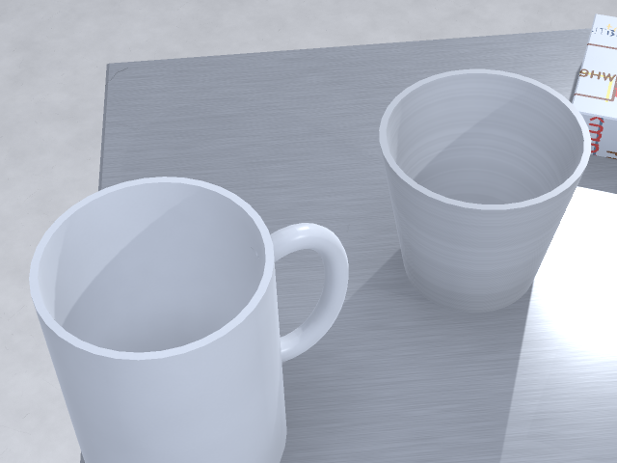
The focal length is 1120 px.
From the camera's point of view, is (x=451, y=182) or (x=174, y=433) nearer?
(x=174, y=433)

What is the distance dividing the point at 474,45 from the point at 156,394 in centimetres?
34.8

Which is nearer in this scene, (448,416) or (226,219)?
(226,219)

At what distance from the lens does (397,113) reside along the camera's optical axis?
19.33 inches

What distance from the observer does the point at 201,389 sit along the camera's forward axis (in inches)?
15.01

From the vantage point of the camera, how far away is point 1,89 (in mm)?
1927

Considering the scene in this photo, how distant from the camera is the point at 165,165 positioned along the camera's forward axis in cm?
58.4

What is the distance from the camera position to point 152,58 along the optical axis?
1.974 meters

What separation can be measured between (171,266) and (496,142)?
0.168 m

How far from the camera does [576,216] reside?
551 mm

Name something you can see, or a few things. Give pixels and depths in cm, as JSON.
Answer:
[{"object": "mug", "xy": [170, 295], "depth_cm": 46.7}]

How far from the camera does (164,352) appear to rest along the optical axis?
364 millimetres

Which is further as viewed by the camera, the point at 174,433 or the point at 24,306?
the point at 24,306

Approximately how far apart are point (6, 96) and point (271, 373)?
1.606m

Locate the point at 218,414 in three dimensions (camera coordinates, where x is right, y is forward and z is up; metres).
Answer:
(-0.032, 0.396, -0.065)

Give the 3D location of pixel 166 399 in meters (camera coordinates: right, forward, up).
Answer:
(-0.048, 0.380, -0.057)

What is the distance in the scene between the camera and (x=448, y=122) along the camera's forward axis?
0.516m

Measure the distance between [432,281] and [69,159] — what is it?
1.378 metres
